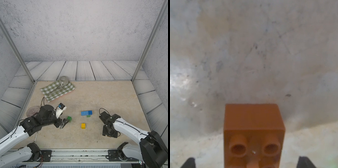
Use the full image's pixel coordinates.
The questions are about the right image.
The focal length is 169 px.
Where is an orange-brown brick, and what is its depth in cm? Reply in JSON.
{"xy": [254, 139], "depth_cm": 8.7}
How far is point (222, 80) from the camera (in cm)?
9.2
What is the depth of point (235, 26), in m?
0.080
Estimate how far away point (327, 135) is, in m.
0.114
